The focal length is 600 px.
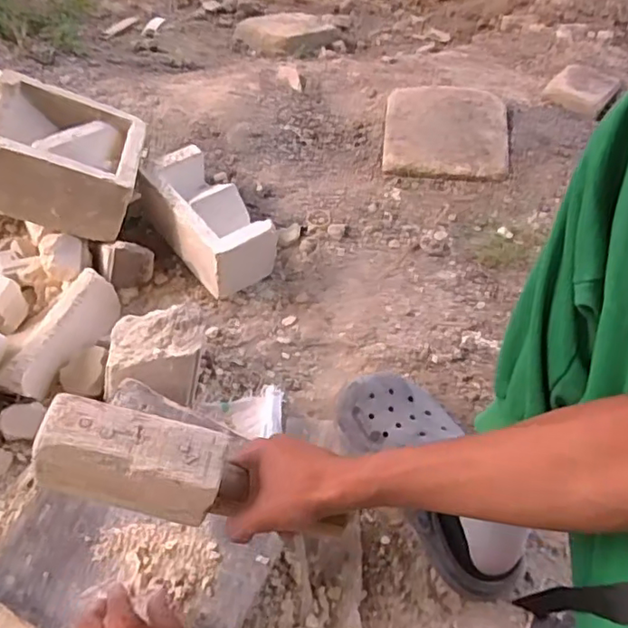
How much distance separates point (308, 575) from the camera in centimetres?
61.8

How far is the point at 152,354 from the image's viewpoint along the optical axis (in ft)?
2.23

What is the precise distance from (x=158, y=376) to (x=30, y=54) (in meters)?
0.75

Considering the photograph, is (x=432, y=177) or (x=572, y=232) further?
(x=432, y=177)

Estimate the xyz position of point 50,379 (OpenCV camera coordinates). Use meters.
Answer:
(-0.308, 0.077, 0.697)

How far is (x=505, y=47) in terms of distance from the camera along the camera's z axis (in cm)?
128.5

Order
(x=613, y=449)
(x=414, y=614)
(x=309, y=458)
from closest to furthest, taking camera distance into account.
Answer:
1. (x=613, y=449)
2. (x=309, y=458)
3. (x=414, y=614)

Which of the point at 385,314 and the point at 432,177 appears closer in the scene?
the point at 385,314

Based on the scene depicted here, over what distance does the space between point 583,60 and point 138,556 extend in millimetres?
1166

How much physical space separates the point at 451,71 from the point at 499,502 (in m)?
0.98

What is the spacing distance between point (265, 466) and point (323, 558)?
199 millimetres

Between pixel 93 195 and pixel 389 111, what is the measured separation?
0.50 m

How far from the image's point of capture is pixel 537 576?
0.64m

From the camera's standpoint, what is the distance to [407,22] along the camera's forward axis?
5.215ft

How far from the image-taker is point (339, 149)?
1023 millimetres

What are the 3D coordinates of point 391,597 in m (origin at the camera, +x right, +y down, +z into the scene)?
(0.080, 0.294, 0.619)

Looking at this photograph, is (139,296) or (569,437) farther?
(139,296)

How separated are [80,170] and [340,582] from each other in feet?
1.85

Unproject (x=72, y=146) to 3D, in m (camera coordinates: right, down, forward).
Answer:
(-0.308, -0.214, 0.762)

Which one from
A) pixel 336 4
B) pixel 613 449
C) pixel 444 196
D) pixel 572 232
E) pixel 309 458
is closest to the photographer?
pixel 613 449

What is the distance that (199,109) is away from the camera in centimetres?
102.7

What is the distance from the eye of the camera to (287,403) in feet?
2.45

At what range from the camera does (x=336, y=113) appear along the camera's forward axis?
108.9 cm
